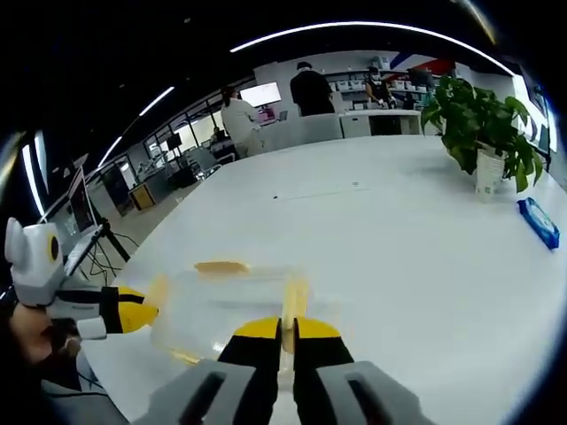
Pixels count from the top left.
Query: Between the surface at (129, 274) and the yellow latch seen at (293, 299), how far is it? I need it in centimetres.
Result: Around 53.5 cm.
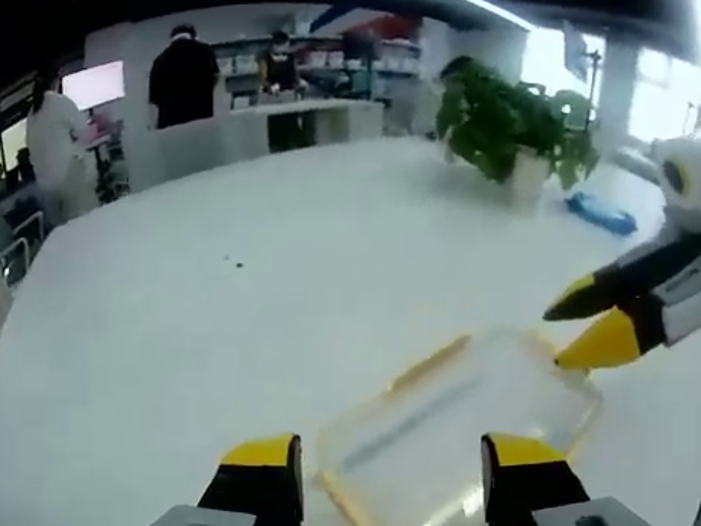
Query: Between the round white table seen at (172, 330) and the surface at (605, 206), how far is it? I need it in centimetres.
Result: Around 88.0 cm.
